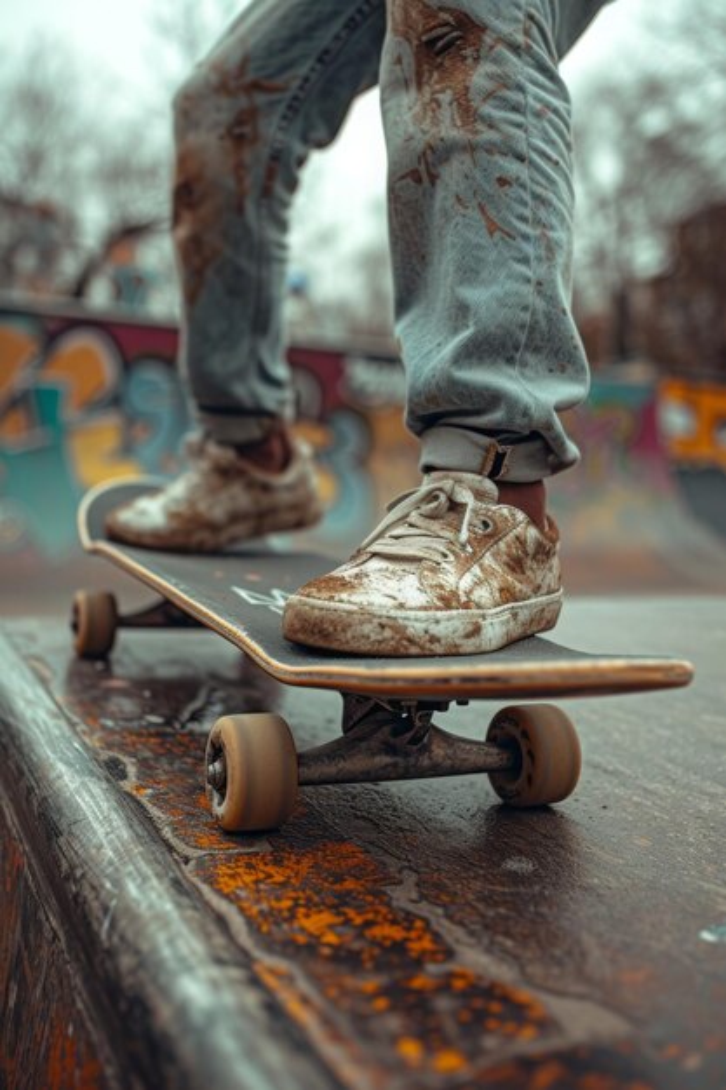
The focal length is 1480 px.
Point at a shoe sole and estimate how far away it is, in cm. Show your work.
Location: (418, 629)
Endpoints: (282, 629), (554, 625)
Size in pixels = sqrt((554 - 282)^2 + (629 - 625)^2) = 272 px
Real size ≈ 16.2 cm
Distance from the camera = focal length * real size / size in pixels = 1480 * 16.2 / 272 = 88.1 cm
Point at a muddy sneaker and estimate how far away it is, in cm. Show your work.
Location: (437, 577)
Endpoints: (284, 622), (556, 542)
Size in pixels = sqrt((556 - 284)^2 + (622 - 542)^2) = 284 px
Real size ≈ 17.5 cm
Distance from the camera = focal length * real size / size in pixels = 1480 * 17.5 / 284 = 91.2 cm
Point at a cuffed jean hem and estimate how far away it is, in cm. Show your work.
Location: (491, 455)
Endpoints: (422, 448), (575, 464)
Size in pixels = sqrt((575 - 422)^2 + (464 - 448)^2) = 154 px
Real size ≈ 10.4 cm
Distance from the camera = focal length * real size / size in pixels = 1480 * 10.4 / 154 = 99.9 cm
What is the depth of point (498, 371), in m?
0.97
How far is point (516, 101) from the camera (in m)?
0.98
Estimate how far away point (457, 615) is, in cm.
88.2
